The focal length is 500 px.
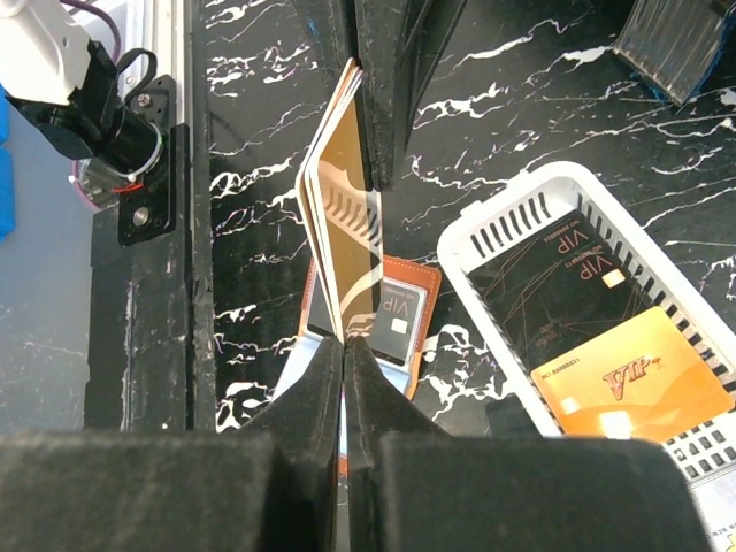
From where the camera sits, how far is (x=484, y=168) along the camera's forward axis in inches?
15.04

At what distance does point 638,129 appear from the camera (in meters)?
0.347

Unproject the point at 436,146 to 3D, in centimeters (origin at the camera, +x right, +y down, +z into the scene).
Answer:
(5.5, -10.4, 40.4)

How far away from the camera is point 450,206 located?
0.384 m

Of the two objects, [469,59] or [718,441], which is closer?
[718,441]

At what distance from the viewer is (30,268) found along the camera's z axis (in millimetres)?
559

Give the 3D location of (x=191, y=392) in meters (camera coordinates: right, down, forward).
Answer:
(-0.154, 0.102, 0.428)

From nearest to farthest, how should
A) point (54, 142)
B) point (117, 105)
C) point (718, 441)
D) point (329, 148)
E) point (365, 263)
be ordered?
point (329, 148), point (365, 263), point (718, 441), point (54, 142), point (117, 105)

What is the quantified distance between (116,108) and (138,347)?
0.227 m

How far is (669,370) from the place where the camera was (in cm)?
28.7

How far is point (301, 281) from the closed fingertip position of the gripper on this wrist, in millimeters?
269

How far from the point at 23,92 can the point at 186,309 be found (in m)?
0.219

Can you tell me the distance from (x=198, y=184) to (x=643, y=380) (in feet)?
1.366

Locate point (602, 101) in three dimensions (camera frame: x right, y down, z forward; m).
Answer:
(0.168, -0.125, 0.363)

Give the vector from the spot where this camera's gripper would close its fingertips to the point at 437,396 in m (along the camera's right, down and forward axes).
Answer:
(0.055, 0.062, 0.196)

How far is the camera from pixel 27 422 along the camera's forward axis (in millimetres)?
487

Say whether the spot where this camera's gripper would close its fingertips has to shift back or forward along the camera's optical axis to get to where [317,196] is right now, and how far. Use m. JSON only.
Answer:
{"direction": "back", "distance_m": 0.035}

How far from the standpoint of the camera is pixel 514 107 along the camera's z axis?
0.387m

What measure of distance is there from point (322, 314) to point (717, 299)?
0.254 metres

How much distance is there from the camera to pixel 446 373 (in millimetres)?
347

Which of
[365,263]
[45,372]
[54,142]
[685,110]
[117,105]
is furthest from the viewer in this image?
[45,372]

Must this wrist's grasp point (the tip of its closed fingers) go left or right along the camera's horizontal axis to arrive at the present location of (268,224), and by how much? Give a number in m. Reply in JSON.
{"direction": "left", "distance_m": 0.082}

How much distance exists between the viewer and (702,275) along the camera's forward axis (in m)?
0.307

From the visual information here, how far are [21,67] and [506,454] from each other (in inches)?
17.99

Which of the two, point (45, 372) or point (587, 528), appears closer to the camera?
point (587, 528)

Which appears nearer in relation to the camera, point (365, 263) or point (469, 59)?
point (365, 263)

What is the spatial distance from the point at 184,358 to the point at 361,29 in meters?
0.379
